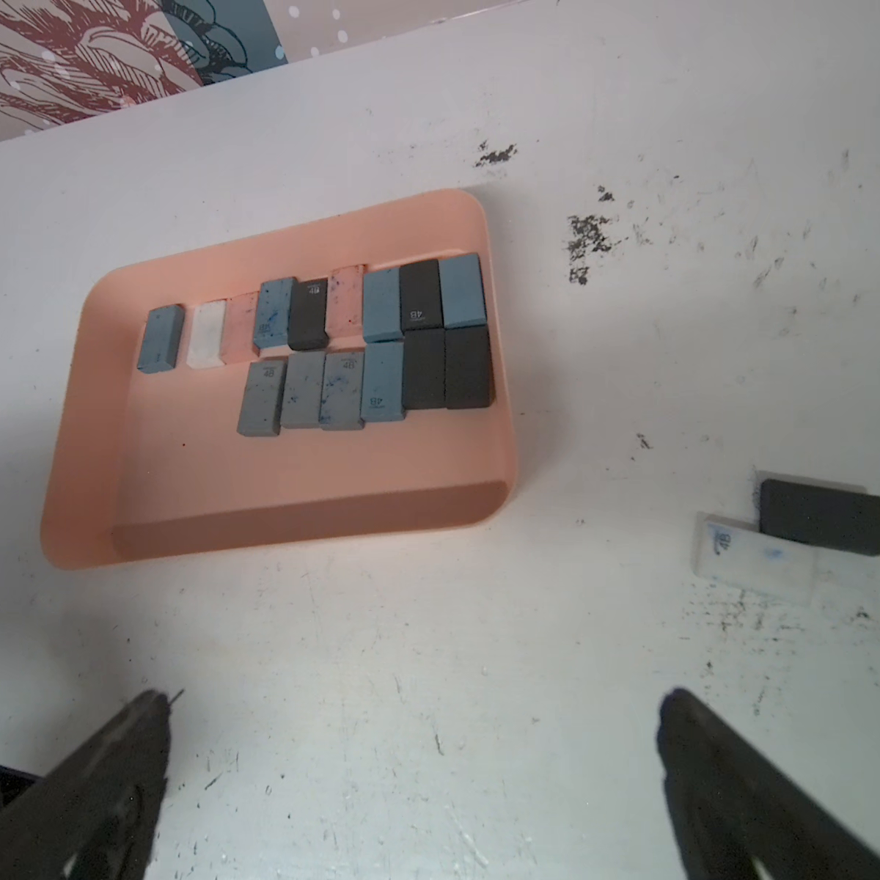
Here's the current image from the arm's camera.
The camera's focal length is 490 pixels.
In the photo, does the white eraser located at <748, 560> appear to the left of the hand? no
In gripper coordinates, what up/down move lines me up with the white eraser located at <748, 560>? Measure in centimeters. down by 6
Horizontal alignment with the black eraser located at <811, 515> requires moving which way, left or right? right
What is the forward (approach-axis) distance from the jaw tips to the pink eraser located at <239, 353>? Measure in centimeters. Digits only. 25
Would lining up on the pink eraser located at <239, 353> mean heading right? no
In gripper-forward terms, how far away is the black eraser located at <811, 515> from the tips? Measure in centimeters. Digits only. 12
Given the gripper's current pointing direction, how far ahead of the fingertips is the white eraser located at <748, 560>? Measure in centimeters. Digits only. 12
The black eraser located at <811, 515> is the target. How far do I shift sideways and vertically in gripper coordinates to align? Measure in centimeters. right by 18 / down by 4
